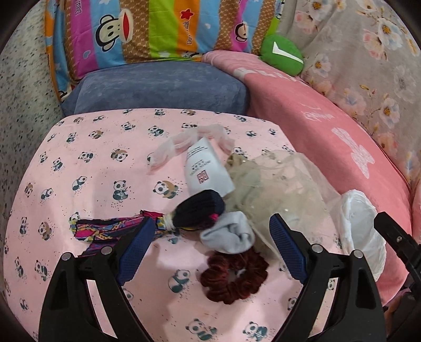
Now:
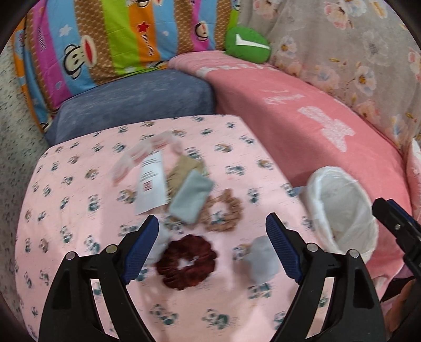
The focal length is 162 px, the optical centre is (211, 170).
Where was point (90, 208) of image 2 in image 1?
[114, 196]
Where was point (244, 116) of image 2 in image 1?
[280, 125]
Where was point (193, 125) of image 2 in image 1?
[237, 124]
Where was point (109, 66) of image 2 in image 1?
[144, 46]
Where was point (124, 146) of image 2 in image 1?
[161, 130]
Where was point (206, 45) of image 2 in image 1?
[243, 47]
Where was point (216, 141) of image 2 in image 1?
[261, 145]
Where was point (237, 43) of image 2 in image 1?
[273, 51]
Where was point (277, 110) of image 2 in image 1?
[314, 126]
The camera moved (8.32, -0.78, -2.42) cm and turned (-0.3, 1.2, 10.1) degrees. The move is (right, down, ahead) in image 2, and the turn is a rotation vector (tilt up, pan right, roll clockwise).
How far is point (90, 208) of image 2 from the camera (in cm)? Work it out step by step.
Match in image 1: (114, 196)
Lens distortion: too large to triangulate
Depth by eye ≈ 23.1 cm
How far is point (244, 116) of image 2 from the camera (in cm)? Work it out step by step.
Match in image 1: (280, 125)
Lens distortion: too large to triangulate
Depth by eye ≈ 58.7 cm
